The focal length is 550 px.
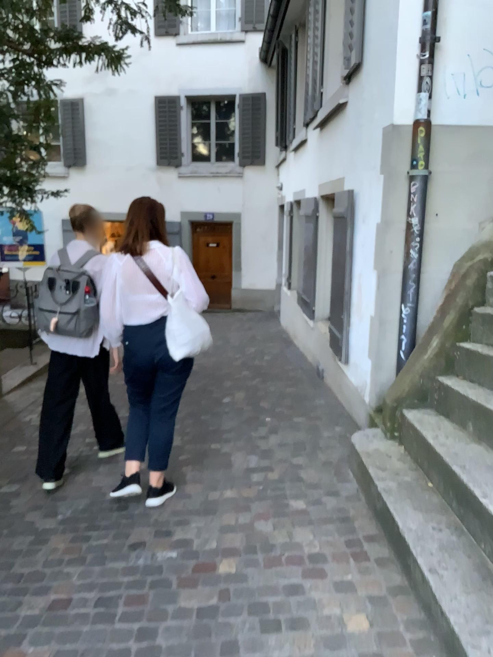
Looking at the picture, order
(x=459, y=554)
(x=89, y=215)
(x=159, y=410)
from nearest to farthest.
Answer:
(x=459, y=554) < (x=159, y=410) < (x=89, y=215)

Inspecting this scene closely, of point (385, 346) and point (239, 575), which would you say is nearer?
point (239, 575)

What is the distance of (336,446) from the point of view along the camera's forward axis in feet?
12.5

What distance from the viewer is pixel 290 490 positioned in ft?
10.4

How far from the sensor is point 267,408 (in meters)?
4.80

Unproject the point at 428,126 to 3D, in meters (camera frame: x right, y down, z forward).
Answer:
(1.14, -1.21, 3.43)

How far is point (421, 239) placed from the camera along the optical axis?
3.54 meters

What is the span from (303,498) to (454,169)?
2.27 metres

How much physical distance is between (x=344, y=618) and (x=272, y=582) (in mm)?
352

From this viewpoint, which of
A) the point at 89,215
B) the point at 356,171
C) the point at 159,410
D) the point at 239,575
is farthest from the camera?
the point at 356,171

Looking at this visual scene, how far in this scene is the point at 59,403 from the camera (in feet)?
10.9

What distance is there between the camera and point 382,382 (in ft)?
12.8

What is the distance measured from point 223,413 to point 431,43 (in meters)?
3.12

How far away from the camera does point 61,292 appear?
125 inches

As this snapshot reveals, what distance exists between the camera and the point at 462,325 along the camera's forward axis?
326 cm

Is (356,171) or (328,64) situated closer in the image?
(356,171)

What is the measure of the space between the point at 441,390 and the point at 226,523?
1.50 m

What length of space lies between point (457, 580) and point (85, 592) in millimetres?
1497

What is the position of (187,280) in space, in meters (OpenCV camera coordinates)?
(-0.30, -0.21, 2.83)

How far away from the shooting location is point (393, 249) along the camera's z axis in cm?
383

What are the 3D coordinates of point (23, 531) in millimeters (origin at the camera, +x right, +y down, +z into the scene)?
(-1140, 1077, 2828)

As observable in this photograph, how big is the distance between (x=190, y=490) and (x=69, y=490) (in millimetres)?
734

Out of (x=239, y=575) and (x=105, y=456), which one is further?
(x=105, y=456)
